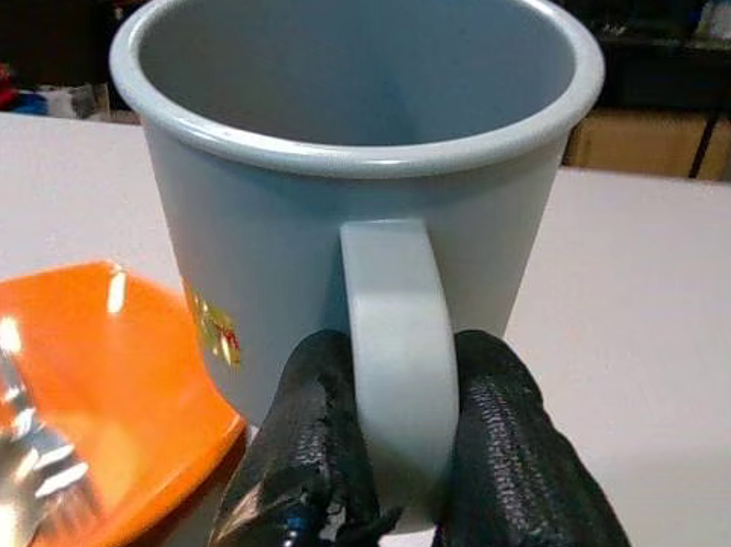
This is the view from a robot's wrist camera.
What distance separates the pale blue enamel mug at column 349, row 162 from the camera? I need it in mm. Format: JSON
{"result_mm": 81}

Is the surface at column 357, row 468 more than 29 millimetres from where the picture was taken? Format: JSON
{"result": true}

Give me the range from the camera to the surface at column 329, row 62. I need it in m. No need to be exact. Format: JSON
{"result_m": 0.15}

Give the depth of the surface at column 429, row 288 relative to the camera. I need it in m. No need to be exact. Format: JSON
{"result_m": 0.08}

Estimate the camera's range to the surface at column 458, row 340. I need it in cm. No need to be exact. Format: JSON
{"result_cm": 9}

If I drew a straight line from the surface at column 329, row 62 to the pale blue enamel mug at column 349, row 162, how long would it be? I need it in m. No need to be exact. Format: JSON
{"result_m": 0.08}

